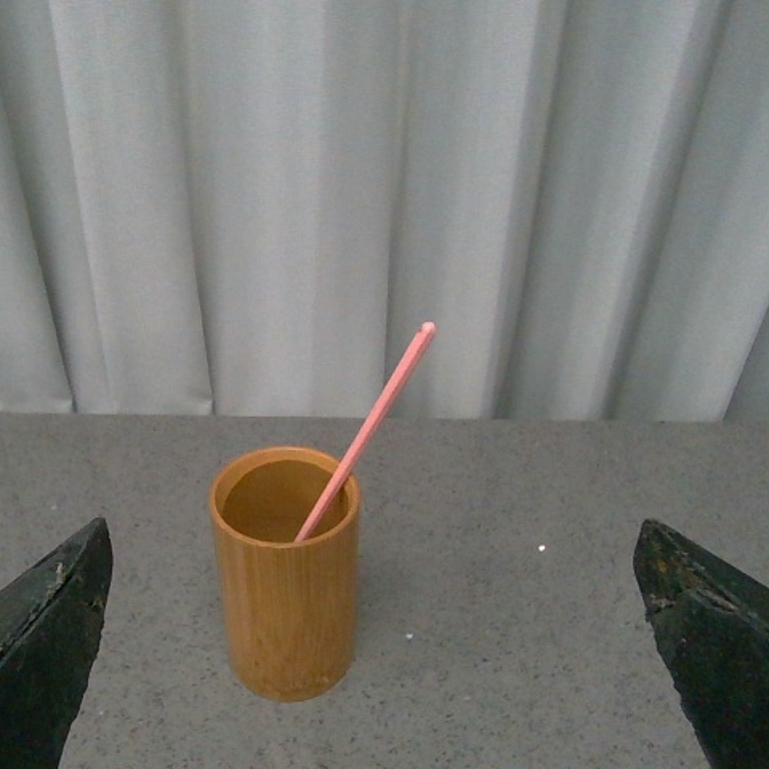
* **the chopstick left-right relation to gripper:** Right
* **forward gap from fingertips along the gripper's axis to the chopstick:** 21 centimetres
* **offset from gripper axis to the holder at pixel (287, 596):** Left 2 centimetres and down 19 centimetres
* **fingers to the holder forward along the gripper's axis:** 16 centimetres
